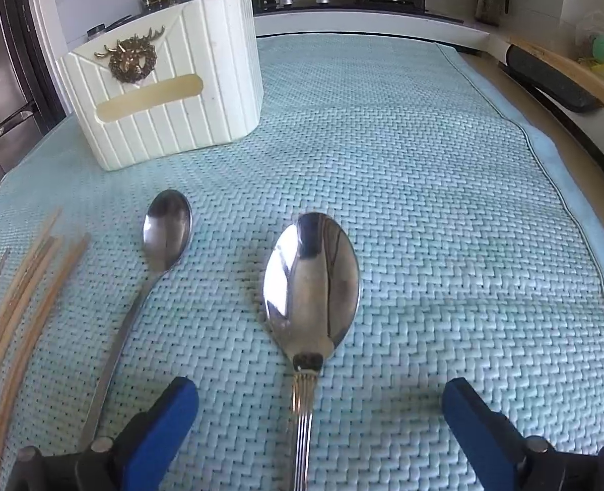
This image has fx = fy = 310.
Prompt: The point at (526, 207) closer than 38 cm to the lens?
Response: yes

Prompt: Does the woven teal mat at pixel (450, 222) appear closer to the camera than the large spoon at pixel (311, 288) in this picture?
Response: no

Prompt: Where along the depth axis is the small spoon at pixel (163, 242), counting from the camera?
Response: 6.1 in

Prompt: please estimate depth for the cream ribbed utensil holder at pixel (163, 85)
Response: 7.6 in

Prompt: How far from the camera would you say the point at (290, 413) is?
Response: 4.1 in

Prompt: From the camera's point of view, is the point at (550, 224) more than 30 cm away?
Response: no

